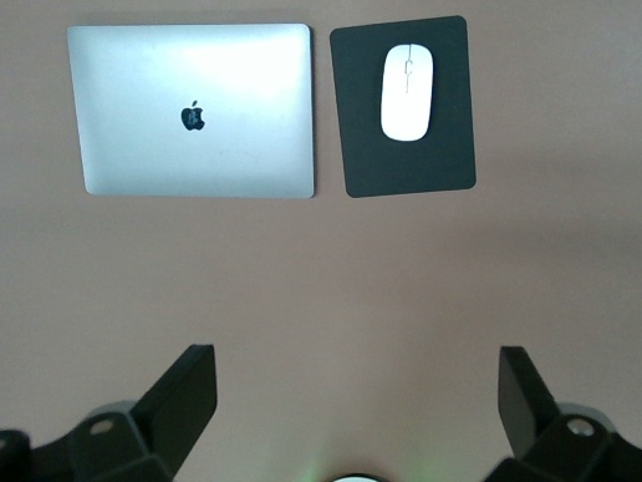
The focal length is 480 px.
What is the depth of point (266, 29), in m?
0.57
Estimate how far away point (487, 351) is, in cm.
65.1
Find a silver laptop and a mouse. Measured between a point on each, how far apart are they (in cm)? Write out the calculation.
Silver laptop: pixel (190, 108), depth ≈ 59.8 cm
Mouse: pixel (406, 96), depth ≈ 57.8 cm
Gap in the image plane ≈ 26.7 cm
Depth gap = 59.8 - 57.8 = 2.0 cm
Total distance = sqrt(gap in the image plane^2 + depth gap^2) = sqrt(26.7^2 + 2.0^2) = 26.8 cm
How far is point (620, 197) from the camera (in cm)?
60.1
